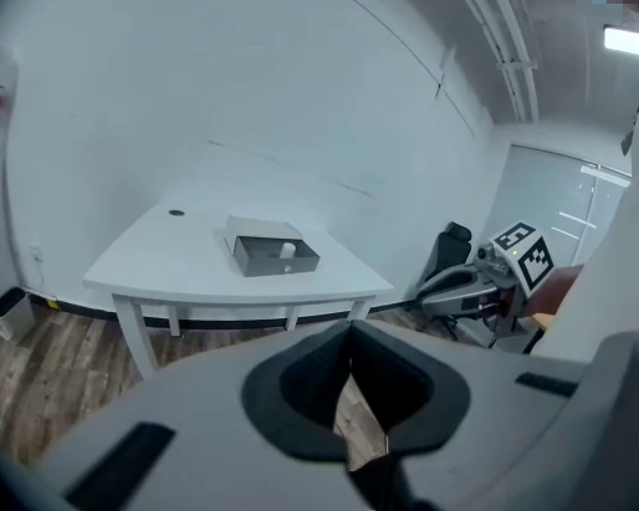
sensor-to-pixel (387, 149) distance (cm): 105.0
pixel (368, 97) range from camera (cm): 83.3
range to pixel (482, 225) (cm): 182.9
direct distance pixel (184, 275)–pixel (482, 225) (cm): 280.5
